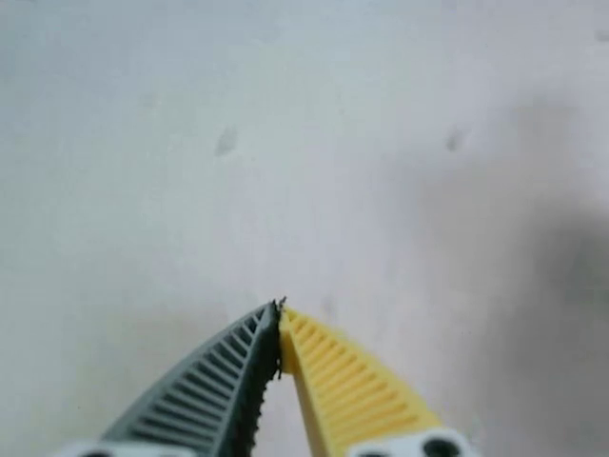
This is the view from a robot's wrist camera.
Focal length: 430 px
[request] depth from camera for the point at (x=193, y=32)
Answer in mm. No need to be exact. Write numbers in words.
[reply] Three hundred sixty-one millimetres.
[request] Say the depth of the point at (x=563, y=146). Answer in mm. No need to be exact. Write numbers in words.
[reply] Two hundred forty-three millimetres.
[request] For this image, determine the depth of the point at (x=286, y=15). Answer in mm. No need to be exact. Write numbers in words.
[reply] Three hundred fifty-five millimetres.
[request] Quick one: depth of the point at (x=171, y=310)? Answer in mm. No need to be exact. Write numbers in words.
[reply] Two hundred twenty-four millimetres.
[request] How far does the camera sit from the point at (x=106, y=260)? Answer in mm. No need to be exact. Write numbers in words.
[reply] Two hundred forty-eight millimetres.
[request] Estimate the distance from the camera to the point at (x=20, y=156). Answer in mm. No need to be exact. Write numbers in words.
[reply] Three hundred seven millimetres.
